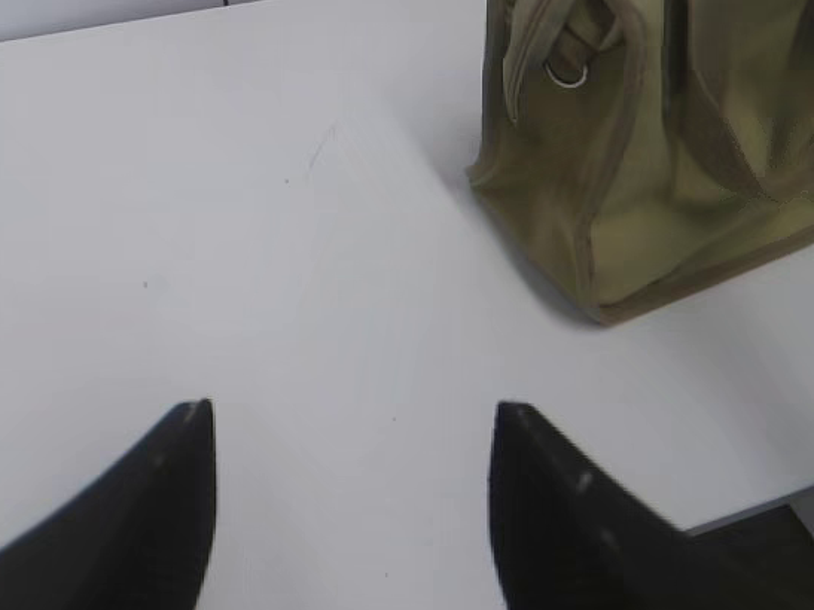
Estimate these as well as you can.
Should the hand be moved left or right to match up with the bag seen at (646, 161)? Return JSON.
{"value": "right"}
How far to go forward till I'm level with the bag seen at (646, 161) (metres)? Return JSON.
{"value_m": 0.258}
